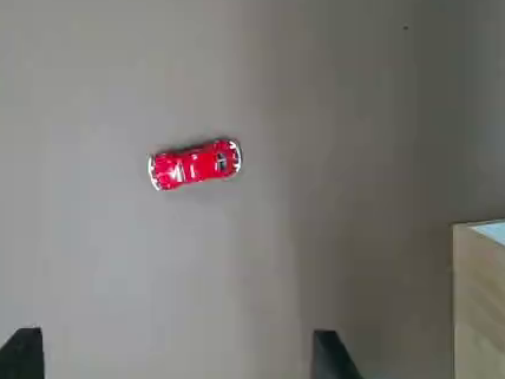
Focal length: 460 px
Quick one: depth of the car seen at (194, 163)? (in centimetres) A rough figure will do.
58 centimetres
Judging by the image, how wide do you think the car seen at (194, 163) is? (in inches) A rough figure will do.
2 inches
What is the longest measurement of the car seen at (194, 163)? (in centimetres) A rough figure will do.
12 centimetres
